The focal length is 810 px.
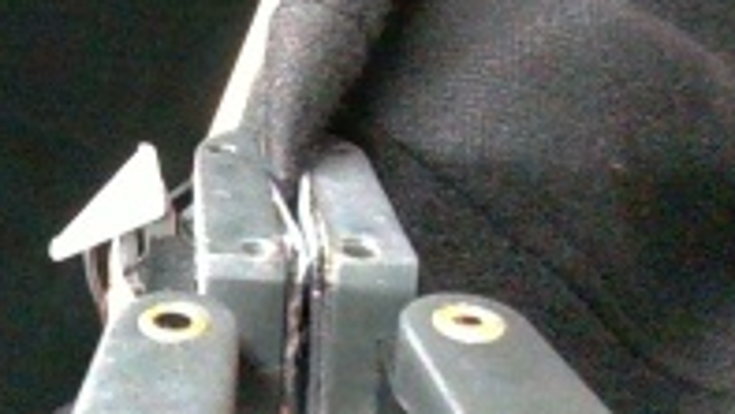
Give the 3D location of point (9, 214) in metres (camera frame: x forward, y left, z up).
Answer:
(1.287, 0.600, -0.016)

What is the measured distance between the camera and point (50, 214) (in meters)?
1.334

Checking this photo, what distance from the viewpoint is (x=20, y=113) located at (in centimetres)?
123.9

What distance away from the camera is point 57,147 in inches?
51.25

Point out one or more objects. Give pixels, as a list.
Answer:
- cloth (684, 50)

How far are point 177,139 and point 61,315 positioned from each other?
38.2cm

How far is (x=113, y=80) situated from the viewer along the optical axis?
4.334ft

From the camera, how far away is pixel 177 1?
1.345 meters

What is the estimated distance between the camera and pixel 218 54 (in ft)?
4.694

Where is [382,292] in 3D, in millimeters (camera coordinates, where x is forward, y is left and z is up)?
(84, -1, -8)

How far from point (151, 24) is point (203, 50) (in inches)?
4.53

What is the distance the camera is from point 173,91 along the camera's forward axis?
4.591ft

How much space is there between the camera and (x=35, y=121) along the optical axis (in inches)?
49.65
